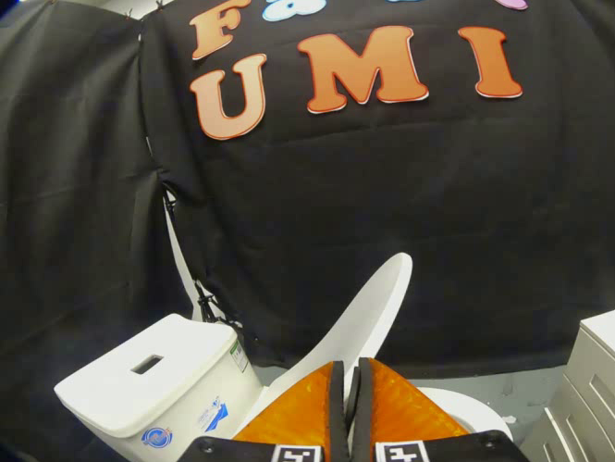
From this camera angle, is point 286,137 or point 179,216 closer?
point 286,137

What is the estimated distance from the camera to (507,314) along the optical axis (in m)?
0.931

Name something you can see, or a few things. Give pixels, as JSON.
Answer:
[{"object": "raised white lid", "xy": [370, 312]}]

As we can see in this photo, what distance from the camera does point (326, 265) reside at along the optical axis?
3.641ft

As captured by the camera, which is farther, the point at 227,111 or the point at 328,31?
the point at 227,111

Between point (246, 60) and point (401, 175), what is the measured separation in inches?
29.92

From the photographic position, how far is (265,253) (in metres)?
1.190

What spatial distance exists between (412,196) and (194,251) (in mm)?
969

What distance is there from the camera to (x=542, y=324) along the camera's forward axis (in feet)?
2.924

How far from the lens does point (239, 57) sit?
96.9cm

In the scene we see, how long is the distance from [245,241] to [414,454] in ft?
3.904

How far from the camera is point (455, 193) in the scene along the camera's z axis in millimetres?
876

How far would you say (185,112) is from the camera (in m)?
1.134

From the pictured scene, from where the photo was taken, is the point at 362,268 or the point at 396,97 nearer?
the point at 396,97

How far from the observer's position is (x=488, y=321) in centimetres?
96.6

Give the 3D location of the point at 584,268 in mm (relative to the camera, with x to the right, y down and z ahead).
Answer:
(1021, 150, 773)

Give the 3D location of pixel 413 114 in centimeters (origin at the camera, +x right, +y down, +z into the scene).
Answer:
(32.1, -42.5, 84.5)

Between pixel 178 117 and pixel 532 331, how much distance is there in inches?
71.25
